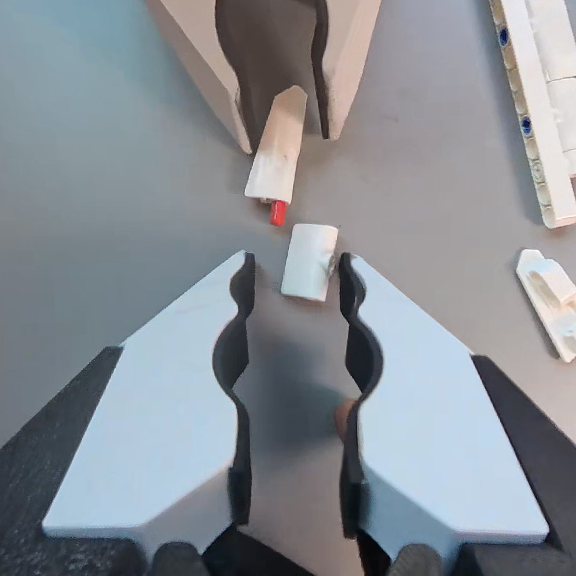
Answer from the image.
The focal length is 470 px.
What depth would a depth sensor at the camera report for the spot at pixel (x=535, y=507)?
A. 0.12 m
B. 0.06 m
B.
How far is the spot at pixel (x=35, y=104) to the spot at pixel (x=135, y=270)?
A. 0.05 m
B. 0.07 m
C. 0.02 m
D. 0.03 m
B.
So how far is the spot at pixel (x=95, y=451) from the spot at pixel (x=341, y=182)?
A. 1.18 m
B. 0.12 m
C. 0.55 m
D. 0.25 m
B.
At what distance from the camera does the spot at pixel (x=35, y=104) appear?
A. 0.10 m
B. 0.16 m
B.
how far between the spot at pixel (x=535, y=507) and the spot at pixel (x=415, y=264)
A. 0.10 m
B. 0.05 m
A.
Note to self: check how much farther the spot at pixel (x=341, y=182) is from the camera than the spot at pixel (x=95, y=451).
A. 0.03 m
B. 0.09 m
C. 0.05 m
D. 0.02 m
B.
